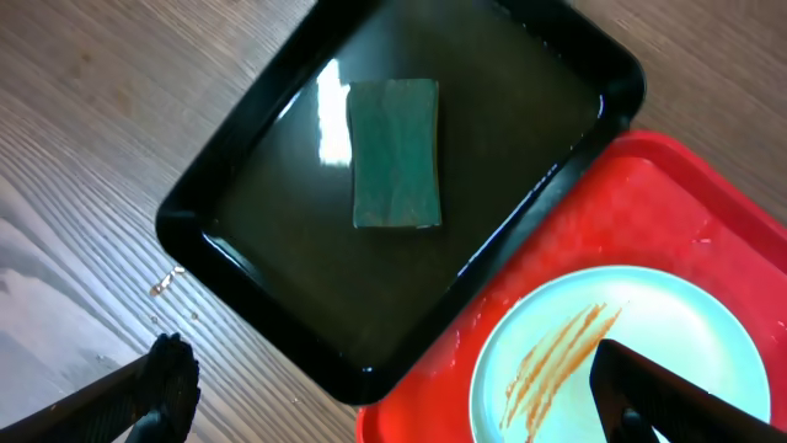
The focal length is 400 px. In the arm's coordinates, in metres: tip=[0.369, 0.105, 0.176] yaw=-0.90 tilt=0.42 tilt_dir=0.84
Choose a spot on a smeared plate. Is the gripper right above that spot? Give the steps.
Smeared plate: at (662, 315)
Where the gripper would land: (413, 260)
Gap right in the picture: about 0.168 m
Gap up in the picture: about -0.034 m
Picture right, in the arm's axes = (cos(yaw), sin(yaw)) = (cos(-0.90), sin(-0.90)) = (0.622, -0.783)
Picture up, in the arm's axes = (-sin(yaw), cos(yaw)) = (0.783, 0.622)
Move = gap right * picture right + gap up * picture up = 0.168 * (0.622, -0.783) + (-0.034) * (0.783, 0.622) = (0.078, -0.153) m
Goal = tip + move = (0.369, 0.105) + (0.078, -0.153) = (0.447, -0.048) m
Length of the move = sqrt(0.078^2 + (-0.153)^2) = 0.172 m
Lined up (within 0.02 m)? 0.172 >= 0.02, so no
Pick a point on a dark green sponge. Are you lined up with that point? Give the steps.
Dark green sponge: at (391, 105)
Where the gripper would land: (413, 260)
Gap right in the picture: about -0.014 m
Gap up in the picture: about 0.101 m
Picture right, in the arm's axes = (cos(yaw), sin(yaw)) = (cos(-0.90), sin(-0.90)) = (0.622, -0.783)
Picture up, in the arm's axes = (-sin(yaw), cos(yaw)) = (0.783, 0.622)
Move = gap right * picture right + gap up * picture up = -0.014 * (0.622, -0.783) + 0.101 * (0.783, 0.622) = (0.070, 0.074) m
Goal = tip + move = (0.369, 0.105) + (0.070, 0.074) = (0.439, 0.179) m
Length of the move = sqrt(0.070^2 + 0.074^2) = 0.102 m
Lined up (within 0.02 m)? 0.102 >= 0.02, so no
